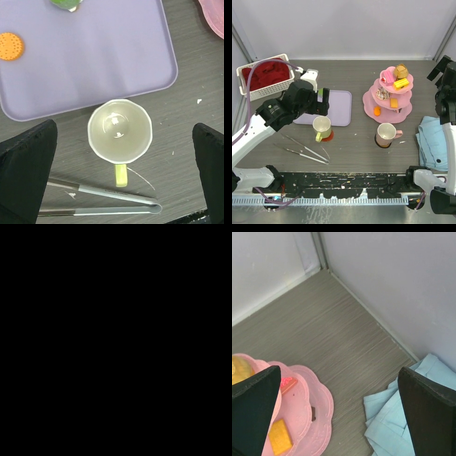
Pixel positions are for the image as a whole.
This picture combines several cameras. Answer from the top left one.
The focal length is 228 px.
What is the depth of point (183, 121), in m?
0.414
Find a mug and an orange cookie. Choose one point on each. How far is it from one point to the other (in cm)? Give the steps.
Mug: pixel (120, 131), depth ≈ 39.4 cm
Orange cookie: pixel (8, 45), depth ≈ 37.5 cm
Offset across the image ≈ 23.5 cm
Depth offset = 39.4 - 37.5 = 1.9 cm
Straight-line distance = √(offset across the image² + depth offset²) = √(23.5² + 1.9²) = 23.6 cm
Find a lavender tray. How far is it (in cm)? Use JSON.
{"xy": [114, 50], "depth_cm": 40.5}
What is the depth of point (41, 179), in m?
0.122
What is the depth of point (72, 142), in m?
0.392
